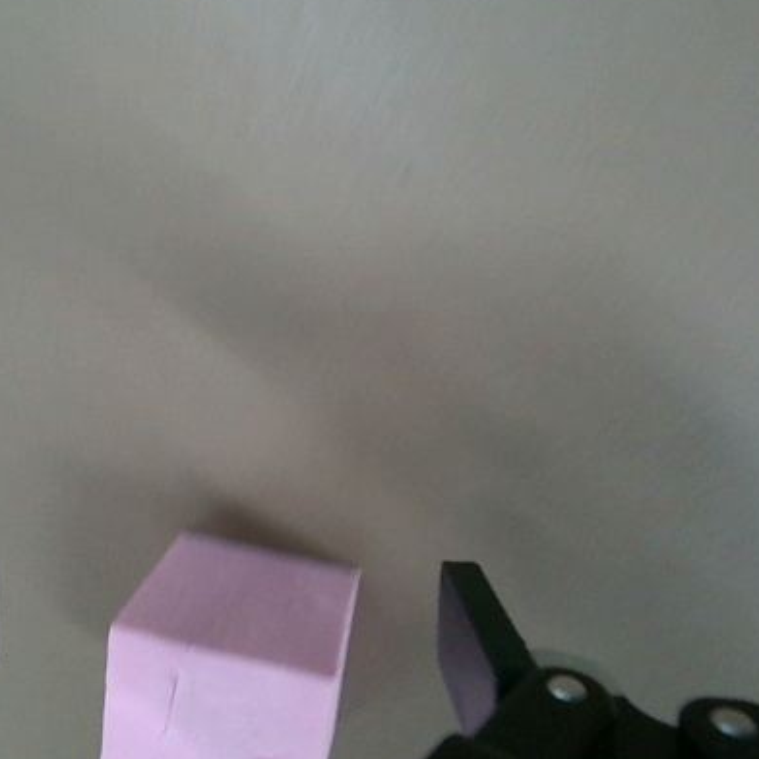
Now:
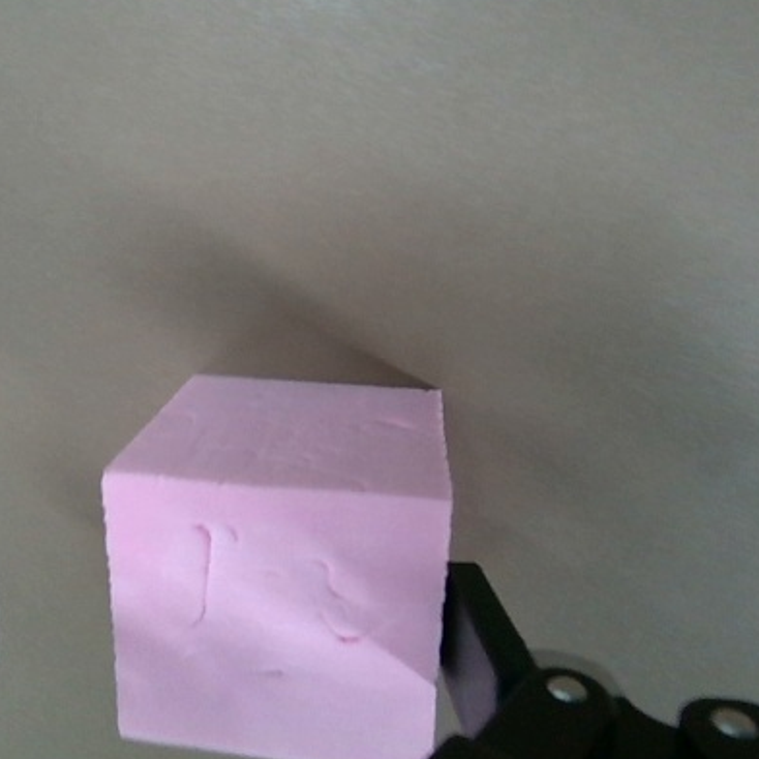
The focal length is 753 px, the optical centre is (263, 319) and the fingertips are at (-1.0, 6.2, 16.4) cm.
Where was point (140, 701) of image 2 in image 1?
out of view
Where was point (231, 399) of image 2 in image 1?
[205, 565]
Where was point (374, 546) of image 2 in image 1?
[284, 703]
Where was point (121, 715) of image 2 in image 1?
out of view
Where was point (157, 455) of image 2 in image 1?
[149, 615]
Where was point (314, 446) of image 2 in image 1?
[256, 619]
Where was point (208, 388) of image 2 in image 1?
[191, 549]
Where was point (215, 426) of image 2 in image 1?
[191, 592]
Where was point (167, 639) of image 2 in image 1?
[140, 742]
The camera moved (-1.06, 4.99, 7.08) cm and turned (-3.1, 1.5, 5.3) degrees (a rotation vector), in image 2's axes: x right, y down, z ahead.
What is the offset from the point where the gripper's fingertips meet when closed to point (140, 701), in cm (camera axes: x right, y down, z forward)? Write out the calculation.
Match in image 1: out of view, so can't triangulate
Depth: about 14.9 cm
Right of the camera = (x - centre x) * depth / focal length = (140 - 263) * 14.9 / 753 = -2.4 cm
Down from the camera = (y - centre y) * depth / focal length = (701 - 319) * 14.9 / 753 = 7.6 cm
Offset = (right, down, depth) - fingertips = (-2.4, 7.6, 14.9) - (-1.0, 6.2, 16.4) = (-1.4, 1.4, -1.5) cm
If I closed now, would that point be between the fingertips? maybe
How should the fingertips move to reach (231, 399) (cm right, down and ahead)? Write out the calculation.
Match in image 1: (205, 565)
Lens distortion: small
Corrected for the turn = (205, 565) rotated by (3.1, -1.5, -5.3) degrees = (207, 526)
Disparity in y = 526 - 399 = 127 px
Pixels from centre = 526 - 319 = 207 px
Depth = (focal length * move down - pixels from centre * move ahead) / disparity = (753 * 4.99 - 207 * 7.08) / 127 = (3757.47 - 1465.56) / 127 = 2291.91 / 127 = 18.0 cm
Right of the camera = (x - centre x) * depth / focal length = (231 - 263) * 18.0 / 753 = -0.8 cm
Down from the camera = (y - centre y) * depth / focal length = (399 - 319) * 18.0 / 753 = 1.9 cm
Offset = (right, down, depth) - fingertips = (-0.8, 1.9, 18.0) - (-1.0, 6.2, 16.4) = (0.2, -4.3, 1.6) cm
If I closed now, would that point be between the fingertips? no
